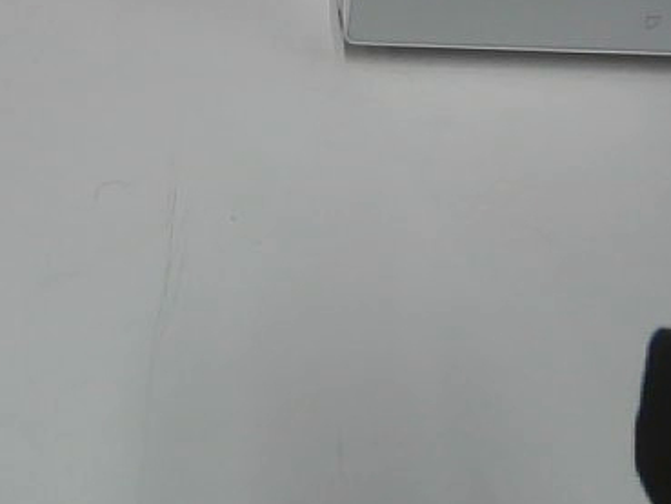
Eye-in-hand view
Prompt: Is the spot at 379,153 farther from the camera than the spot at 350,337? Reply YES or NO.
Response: YES

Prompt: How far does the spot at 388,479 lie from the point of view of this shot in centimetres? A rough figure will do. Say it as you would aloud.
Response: Thirty-seven centimetres

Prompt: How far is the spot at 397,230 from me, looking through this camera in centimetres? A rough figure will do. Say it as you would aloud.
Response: Forty-five centimetres

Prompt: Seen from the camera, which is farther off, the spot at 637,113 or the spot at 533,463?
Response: The spot at 637,113

